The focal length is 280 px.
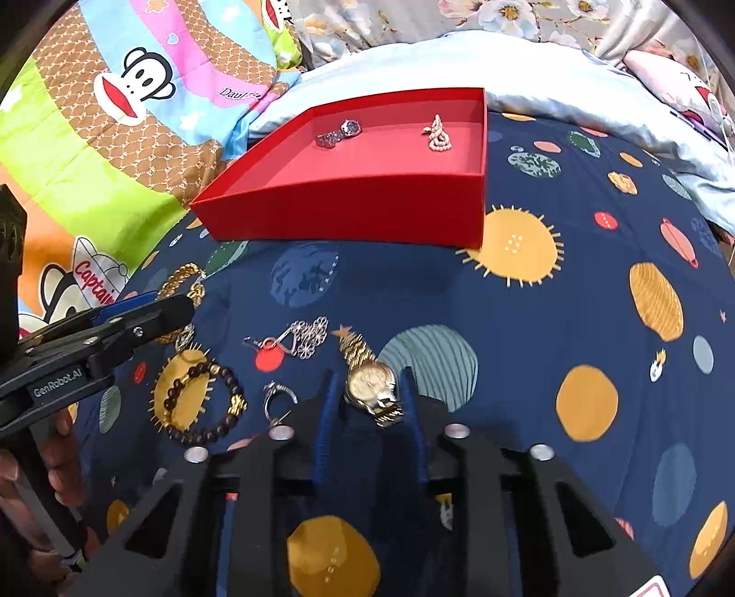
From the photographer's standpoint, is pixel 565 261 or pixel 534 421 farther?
pixel 565 261

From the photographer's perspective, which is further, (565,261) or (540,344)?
(565,261)

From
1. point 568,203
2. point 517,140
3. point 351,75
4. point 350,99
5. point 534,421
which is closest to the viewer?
point 534,421

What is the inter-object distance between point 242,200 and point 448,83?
1.142 feet

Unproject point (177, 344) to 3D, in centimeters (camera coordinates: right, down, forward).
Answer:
(-14.4, 2.7, 17.8)

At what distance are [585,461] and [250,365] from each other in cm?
18.1

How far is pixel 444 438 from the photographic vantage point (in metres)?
0.072

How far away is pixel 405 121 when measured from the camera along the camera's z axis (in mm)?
305

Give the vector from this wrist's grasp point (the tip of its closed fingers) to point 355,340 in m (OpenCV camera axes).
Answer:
(-0.008, -0.021, 0.018)

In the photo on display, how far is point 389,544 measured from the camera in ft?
0.284

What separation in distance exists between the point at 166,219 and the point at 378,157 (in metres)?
0.327

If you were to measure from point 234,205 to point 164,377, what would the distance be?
0.463 ft

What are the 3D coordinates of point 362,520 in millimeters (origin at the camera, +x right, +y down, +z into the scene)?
(-3, 88, 95)

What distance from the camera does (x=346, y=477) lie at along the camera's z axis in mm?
108

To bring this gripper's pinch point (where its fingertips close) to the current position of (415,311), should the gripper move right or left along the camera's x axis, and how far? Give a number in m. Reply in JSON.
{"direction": "right", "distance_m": 0.023}

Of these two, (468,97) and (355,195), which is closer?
(355,195)

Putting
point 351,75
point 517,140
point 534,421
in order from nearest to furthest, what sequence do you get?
1. point 534,421
2. point 517,140
3. point 351,75

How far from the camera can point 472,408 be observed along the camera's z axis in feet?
0.367

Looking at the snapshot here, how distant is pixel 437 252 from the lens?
16.5 cm

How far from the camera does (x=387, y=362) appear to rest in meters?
0.136

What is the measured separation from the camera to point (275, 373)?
0.149 m

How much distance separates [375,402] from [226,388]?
0.309 feet

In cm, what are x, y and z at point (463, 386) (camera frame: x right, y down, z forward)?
(4.2, 3.4, 11.9)

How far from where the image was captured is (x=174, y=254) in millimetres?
270

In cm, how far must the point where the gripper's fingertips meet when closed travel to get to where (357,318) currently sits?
4.1

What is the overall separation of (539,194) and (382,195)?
0.128 m

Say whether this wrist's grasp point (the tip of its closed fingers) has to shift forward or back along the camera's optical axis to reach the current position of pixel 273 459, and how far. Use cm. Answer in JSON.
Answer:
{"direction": "back", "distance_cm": 6.6}
